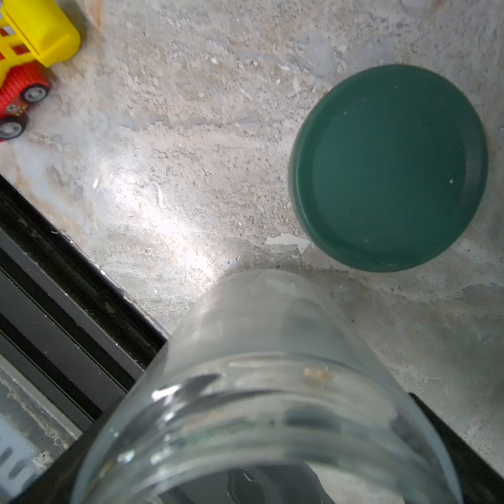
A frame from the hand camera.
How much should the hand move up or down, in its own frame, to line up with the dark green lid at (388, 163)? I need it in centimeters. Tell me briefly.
It's 6.3 cm up.
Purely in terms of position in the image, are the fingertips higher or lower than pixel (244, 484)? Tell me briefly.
In the image, the fingertips appear higher than pixel (244, 484).
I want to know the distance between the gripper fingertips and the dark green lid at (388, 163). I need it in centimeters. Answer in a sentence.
The gap from the gripper tips to the dark green lid at (388, 163) is around 10.7 cm.
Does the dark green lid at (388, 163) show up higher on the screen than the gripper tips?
Yes.
